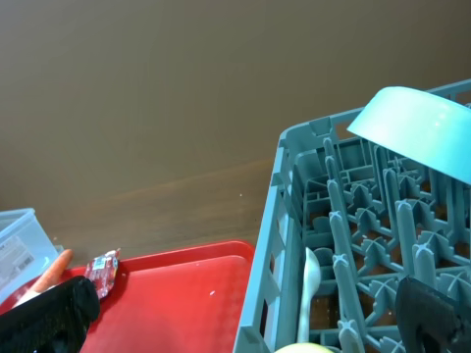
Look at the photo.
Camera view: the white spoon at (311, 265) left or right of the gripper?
right
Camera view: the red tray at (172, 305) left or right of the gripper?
left
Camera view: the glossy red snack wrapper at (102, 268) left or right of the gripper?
left
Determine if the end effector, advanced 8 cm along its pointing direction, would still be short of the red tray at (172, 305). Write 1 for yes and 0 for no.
1
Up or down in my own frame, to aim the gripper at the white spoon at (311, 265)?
down
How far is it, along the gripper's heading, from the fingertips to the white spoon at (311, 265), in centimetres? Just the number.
16.5
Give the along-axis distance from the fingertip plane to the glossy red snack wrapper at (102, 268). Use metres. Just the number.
0.282
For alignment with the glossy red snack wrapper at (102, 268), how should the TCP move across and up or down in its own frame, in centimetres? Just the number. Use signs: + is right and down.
[-20.4, 23.6]
